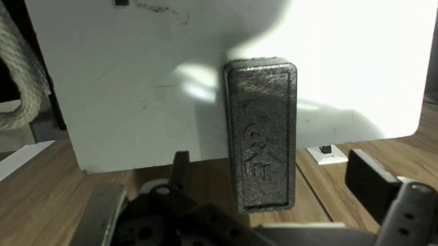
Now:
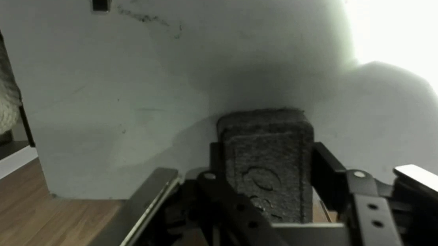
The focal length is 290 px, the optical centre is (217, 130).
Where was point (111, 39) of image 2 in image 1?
[131, 29]
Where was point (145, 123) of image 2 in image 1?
[163, 97]
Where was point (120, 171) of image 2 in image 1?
[143, 141]
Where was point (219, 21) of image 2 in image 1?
[219, 8]
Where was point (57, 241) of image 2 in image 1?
[60, 239]
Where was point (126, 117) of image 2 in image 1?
[146, 93]
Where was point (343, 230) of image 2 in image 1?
on the gripper
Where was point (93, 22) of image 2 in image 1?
[115, 15]
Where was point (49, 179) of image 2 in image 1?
[80, 155]
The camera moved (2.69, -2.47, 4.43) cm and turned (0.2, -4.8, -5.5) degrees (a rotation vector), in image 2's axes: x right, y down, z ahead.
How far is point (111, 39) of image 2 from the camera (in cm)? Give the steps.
Match in image 1: (131, 29)
Lens distortion: small
Corrected for the turn = (131, 29) rotated by (-0.2, 4.8, 5.5) degrees = (167, 26)
Parallax in x = 167 − 111 = 56 px
Pixels from centre = 167 − 217 = -50 px
Depth = (focal length × move right − pixels from centre × move ahead) / parallax = (290 × 2.69 − (-50) × 4.43) / 56 = (780.1 − (-221.5)) / 56 = 1001.6 / 56 = 17.9 cm
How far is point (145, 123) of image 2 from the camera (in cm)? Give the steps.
Match in image 1: (163, 97)
Lens distortion: small
Corrected for the turn = (163, 97) rotated by (-0.2, 4.8, 5.5) degrees = (191, 95)
Parallax in x = 191 − 145 = 46 px
Pixels from centre = 191 − 217 = -26 px
Depth = (focal length × move right − pixels from centre × move ahead) / parallax = (290 × 2.69 − (-26) × 4.43) / 46 = (780.1 − (-115.18)) / 46 = 895.28 / 46 = 19.5 cm
